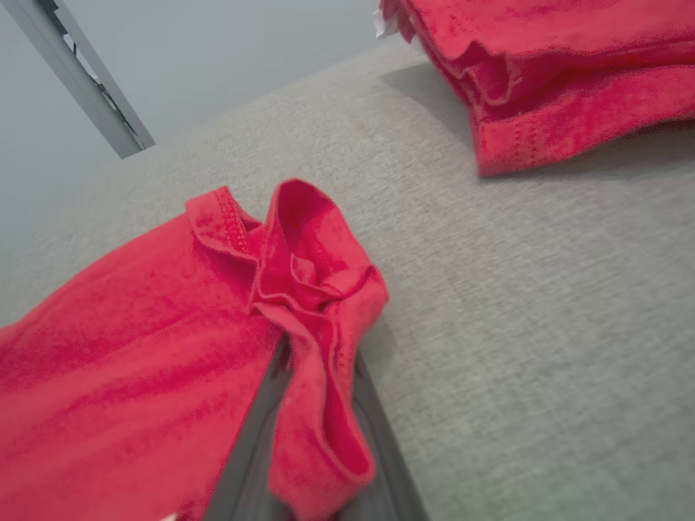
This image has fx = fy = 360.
**how much further back is point (158,159) compared to point (234,329)
(in centimetres)**
Approximately 14.2 centimetres.

**Along the viewing direction, how far away is point (47,462)? (in centimetres)**
Approximately 8.3 centimetres.

**Need the closer of point (358,402) and point (35,126) to the camera.**
Point (358,402).

**From point (302,54), how far is point (674,389)? (in centimetres)**
Approximately 62.2 centimetres.

**Less than 4 centimetres between the lens and point (674,389)?**
Nope.

